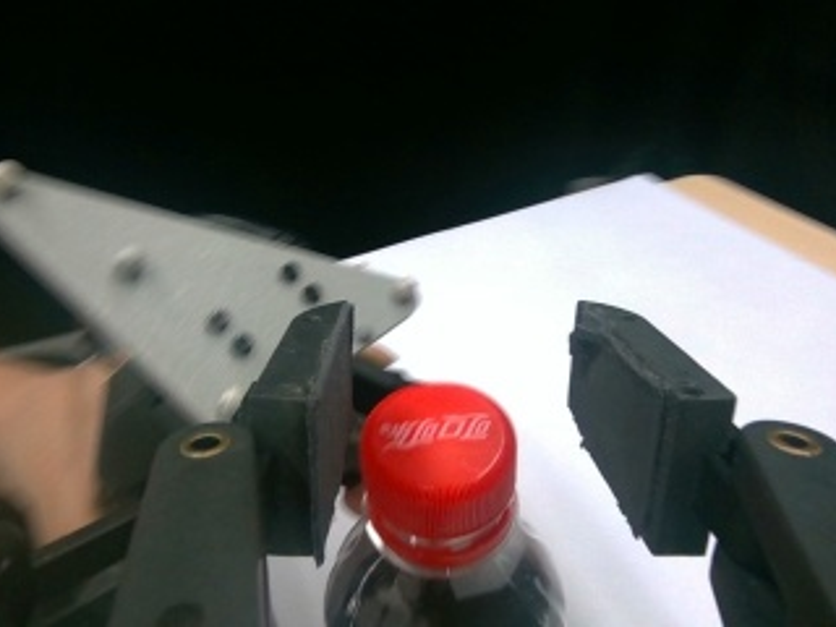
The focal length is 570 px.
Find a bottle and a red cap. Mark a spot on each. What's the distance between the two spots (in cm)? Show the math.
Bottle: at (453, 552), depth ≈ 8.7 cm
Red cap: at (437, 448), depth ≈ 8.7 cm
Offset in the image plane ≈ 1.6 cm
Depth offset = 8.7 - 8.7 = 0.0 cm
Straight-line distance = √(offset in the image plane² + depth offset²) = √(1.6² + 0.0²) = 1.6 cm
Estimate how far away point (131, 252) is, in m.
0.11
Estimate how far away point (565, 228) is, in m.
0.56
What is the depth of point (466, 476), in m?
0.08
